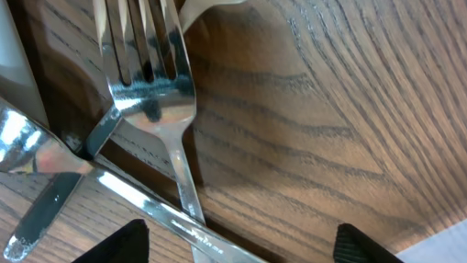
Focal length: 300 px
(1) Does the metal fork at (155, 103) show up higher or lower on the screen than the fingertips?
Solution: Higher.
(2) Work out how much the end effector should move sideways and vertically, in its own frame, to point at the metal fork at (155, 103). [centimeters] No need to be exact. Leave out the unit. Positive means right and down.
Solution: -3, -4
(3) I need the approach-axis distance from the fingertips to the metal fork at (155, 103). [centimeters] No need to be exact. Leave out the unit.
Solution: 2
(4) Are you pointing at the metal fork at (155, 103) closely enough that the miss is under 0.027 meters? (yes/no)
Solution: No.
